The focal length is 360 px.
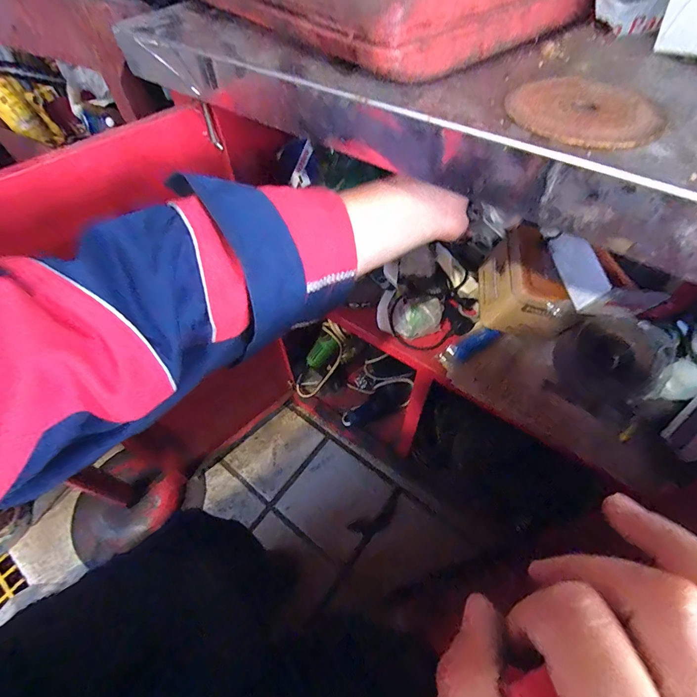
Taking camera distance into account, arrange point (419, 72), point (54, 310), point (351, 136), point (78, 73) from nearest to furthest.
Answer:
point (54, 310), point (419, 72), point (351, 136), point (78, 73)

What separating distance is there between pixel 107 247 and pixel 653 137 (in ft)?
1.052

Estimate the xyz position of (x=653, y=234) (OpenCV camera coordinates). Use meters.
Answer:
(0.159, -0.060, 0.189)

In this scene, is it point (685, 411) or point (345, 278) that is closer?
point (345, 278)

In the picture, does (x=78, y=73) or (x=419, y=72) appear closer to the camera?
(x=419, y=72)

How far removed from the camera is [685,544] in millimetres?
132

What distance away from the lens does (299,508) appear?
2.741ft

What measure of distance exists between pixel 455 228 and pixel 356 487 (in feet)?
2.190

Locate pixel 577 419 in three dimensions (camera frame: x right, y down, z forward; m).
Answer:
(0.278, 0.087, 0.440)

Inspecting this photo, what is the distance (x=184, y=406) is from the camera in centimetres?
80.0

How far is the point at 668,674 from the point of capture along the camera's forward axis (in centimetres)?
10.9

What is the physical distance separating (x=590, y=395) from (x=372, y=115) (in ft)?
1.300

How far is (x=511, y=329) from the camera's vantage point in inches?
19.17

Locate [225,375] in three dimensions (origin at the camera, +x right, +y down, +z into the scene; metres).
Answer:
(-0.276, 0.061, 0.810)

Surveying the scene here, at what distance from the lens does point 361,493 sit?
0.834 m

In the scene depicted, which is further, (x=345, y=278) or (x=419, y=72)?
(x=345, y=278)

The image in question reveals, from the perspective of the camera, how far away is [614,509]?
0.154 meters

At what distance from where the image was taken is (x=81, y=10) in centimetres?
39.1

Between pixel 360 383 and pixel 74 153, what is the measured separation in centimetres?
70.3

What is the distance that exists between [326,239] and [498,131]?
134 millimetres

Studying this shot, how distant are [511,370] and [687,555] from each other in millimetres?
370

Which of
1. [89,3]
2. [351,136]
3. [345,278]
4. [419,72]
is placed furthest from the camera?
[89,3]

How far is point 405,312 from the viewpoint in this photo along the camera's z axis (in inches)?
19.97
